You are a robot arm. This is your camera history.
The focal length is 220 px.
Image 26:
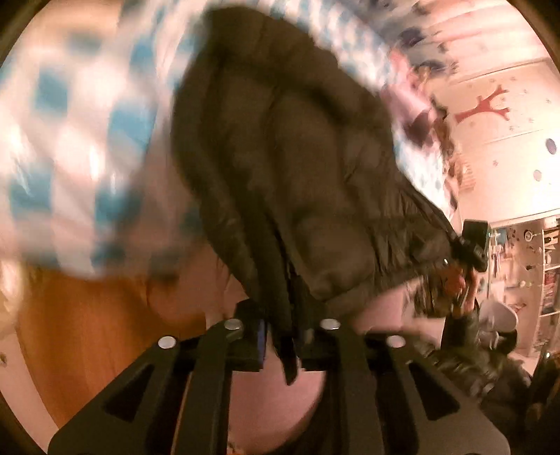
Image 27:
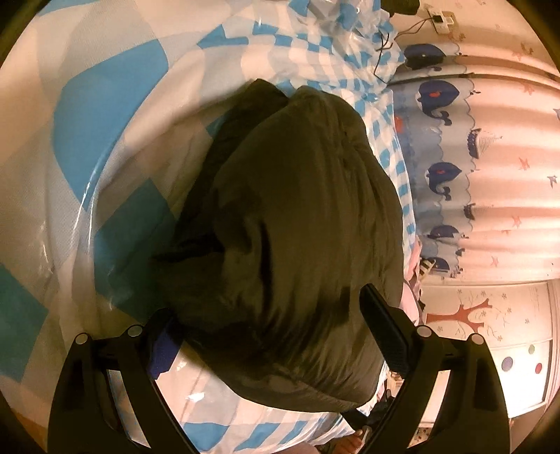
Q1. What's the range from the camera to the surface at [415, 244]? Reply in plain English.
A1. Somewhere near 116.3cm.

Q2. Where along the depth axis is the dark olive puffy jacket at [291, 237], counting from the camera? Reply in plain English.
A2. That's 9.7cm.

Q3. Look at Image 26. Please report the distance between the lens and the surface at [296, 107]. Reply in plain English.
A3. Roughly 22.2cm.

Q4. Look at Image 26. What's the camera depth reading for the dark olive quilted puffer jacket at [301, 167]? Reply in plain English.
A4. Depth: 20.4cm.

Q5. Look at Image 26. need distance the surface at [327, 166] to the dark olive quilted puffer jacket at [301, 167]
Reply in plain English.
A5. roughly 3.5cm

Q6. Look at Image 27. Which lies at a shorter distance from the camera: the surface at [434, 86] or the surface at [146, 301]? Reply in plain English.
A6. The surface at [146, 301], by the look of it.

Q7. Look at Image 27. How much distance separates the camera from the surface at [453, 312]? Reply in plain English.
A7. Roughly 136.3cm.

